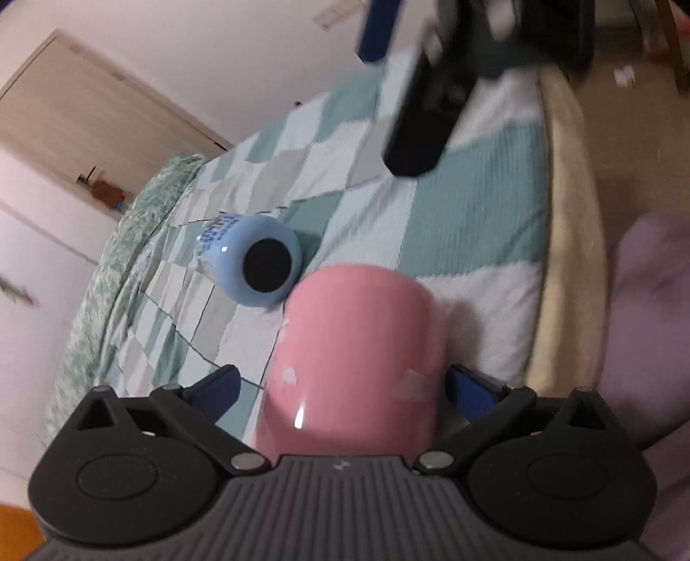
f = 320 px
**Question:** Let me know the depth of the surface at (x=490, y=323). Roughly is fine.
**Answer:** Roughly 5 inches.

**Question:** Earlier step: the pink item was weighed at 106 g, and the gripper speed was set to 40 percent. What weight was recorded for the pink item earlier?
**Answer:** 106 g

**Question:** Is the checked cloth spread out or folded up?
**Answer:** Spread out

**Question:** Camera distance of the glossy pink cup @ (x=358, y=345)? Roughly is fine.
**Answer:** That's 4 inches.

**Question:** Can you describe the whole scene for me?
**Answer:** A shiny pink, rounded cup-like object is near the black gripper at the bottom of the view, with a light blue cylinder just beyond it. They are on a checked cloth in white, grey and blue-green, and another dark gripper-like part reaches in from the top. The view is tilted, with pale walls and a wooden panel in the background.

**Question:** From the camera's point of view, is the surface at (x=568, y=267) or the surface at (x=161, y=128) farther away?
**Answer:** the surface at (x=161, y=128)

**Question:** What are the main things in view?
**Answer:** Pink cup-like object, blue cylinder, checked cloth, black gripper parts

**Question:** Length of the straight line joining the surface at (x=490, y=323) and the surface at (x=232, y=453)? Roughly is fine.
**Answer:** Close to 5 inches.

